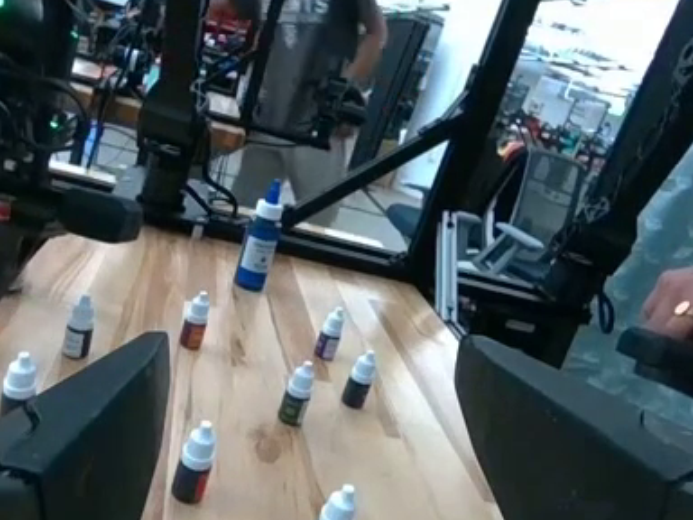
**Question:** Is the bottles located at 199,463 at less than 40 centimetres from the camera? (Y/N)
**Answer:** Y

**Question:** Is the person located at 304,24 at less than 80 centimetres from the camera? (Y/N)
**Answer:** N

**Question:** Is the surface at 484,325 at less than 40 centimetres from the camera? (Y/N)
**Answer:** N

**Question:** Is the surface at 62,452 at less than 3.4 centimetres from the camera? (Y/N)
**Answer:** N

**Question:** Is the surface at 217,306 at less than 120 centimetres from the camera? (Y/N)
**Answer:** Y

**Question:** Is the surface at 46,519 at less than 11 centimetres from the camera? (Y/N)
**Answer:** Y

